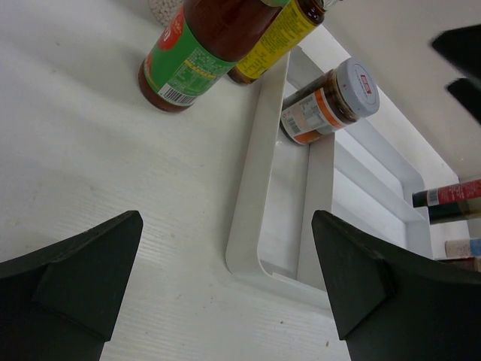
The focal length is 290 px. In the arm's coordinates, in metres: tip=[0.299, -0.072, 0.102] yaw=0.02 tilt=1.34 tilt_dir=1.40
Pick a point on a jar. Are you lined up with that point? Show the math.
Jar: at (331, 101)
Where the gripper would land if lowered vertically: (149, 244)
Offset right in the image ≈ 0.139 m
Offset up in the image ≈ 0.146 m
Image right, in the arm's axes = (cos(yaw), sin(yaw)) = (cos(0.02), sin(0.02)) = (1.000, 0.020)
Image up, in the arm's axes = (-sin(yaw), cos(yaw)) = (-0.020, 1.000)
Move = offset right * image right + offset up * image up = 0.139 * (1.000, 0.020) + 0.146 * (-0.020, 1.000) = (0.136, 0.149) m
Goal = tip + move = (0.299, -0.072) + (0.136, 0.149) = (0.435, 0.077) m
Length of the move = sqrt(0.136^2 + 0.149^2) = 0.202 m
Lined up (within 0.02 m)? 0.202 >= 0.02, so no
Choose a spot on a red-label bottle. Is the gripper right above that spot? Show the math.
Red-label bottle: at (188, 52)
Where the gripper would land if lowered vertically: (149, 244)
Offset right in the image ≈ -0.019 m, after correcting for the viewing angle (in raw pixels, the point is right of the landing spot)
Offset up in the image ≈ 0.114 m
Image right, in the arm's axes = (cos(yaw), sin(yaw)) = (cos(0.02), sin(0.02)) = (1.000, 0.020)
Image up, in the arm's axes = (-sin(yaw), cos(yaw)) = (-0.020, 1.000)
Move = offset right * image right + offset up * image up = -0.019 * (1.000, 0.020) + 0.114 * (-0.020, 1.000) = (-0.021, 0.114) m
Goal = tip + move = (0.299, -0.072) + (-0.021, 0.114) = (0.278, 0.042) m
Length of the move = sqrt((-0.021)^2 + 0.114^2) = 0.116 m
Lined up (within 0.02 m)? 0.116 >= 0.02, so no
